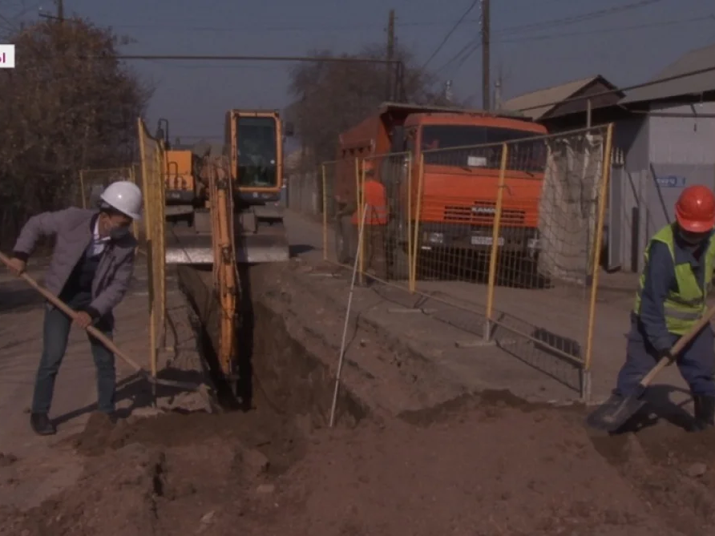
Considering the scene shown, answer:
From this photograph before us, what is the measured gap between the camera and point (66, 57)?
33.1m

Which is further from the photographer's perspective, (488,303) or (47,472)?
(488,303)

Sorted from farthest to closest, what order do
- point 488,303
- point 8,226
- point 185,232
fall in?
1. point 8,226
2. point 185,232
3. point 488,303

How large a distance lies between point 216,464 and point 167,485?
42 centimetres

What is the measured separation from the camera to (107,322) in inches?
298

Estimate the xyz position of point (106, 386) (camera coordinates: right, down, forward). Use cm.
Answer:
(-180, 85, 756)

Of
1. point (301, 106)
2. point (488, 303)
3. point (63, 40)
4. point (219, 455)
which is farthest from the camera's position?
point (301, 106)

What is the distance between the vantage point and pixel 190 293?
14.9 meters

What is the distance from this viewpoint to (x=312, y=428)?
295 inches

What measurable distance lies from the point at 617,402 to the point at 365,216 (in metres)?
7.08

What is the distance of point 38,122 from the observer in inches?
1133

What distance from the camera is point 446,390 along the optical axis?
8.08 m

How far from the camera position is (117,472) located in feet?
18.6

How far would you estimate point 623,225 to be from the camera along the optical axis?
2018 cm

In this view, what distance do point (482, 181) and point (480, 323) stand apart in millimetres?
2114

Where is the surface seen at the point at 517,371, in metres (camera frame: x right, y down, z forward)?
(1.27, 0.82, 8.51)

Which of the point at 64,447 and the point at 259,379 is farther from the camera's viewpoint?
the point at 259,379

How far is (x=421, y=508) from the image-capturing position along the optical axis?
5.17 m

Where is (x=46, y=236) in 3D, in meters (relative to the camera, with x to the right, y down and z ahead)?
(-2.22, -0.22, 7.55)

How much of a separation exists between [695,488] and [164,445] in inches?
127

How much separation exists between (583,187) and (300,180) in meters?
46.9

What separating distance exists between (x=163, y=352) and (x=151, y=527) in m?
4.39

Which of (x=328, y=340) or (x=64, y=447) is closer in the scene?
(x=64, y=447)
